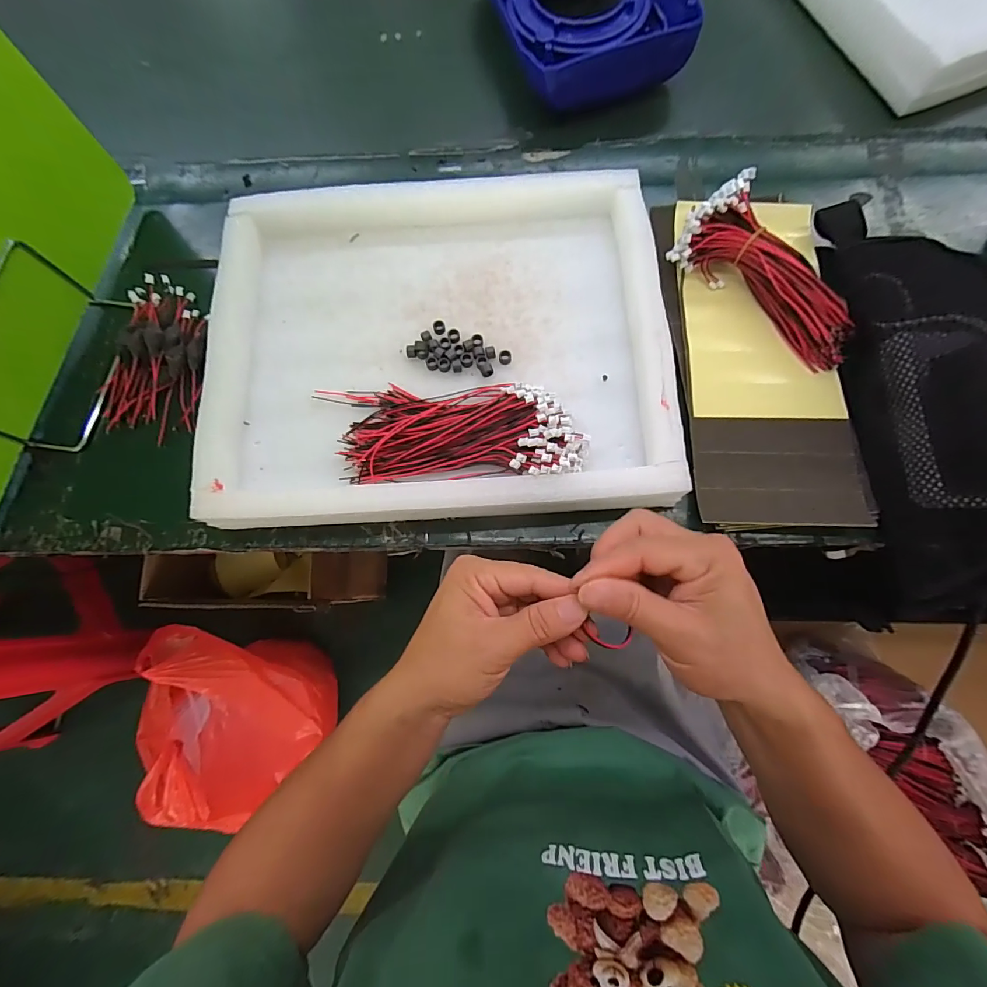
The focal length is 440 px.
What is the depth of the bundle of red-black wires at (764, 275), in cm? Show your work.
Endpoints: (692, 208), (851, 330)
Actual span ~ 16.6 cm
Apparent span = sqrt((851 - 692)**2 + (330 - 208)**2) = 200 px
Depth = focal length * actual span / apparent span = 440 * 16.6 / 200 = 36.5 cm
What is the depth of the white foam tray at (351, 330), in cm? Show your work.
Endpoints: (205, 349), (672, 349)
Actual span ~ 37.9 cm
Apparent span = 672 - 205 = 467 px
Depth = focal length * actual span / apparent span = 440 * 37.9 / 467 = 35.7 cm
